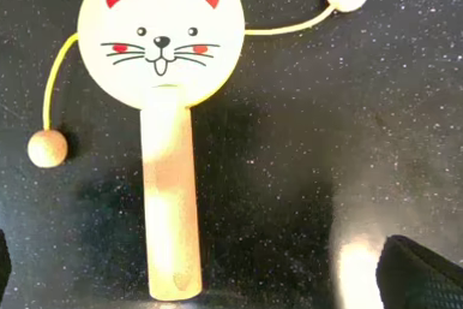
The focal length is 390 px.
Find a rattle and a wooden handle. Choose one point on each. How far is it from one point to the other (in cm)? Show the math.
Rattle: at (160, 36), depth ≈ 11.5 cm
Wooden handle: at (164, 114), depth ≈ 11.3 cm
Offset in the image plane ≈ 2.3 cm
Depth offset = 11.5 − 11.3 = 0.2 cm
Straight-line distance = √(offset in the image plane² + depth offset²) = √(2.3² + 0.2²) = 2.3 cm
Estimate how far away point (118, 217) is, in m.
0.12
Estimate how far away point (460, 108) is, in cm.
12.1
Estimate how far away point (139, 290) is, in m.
0.12
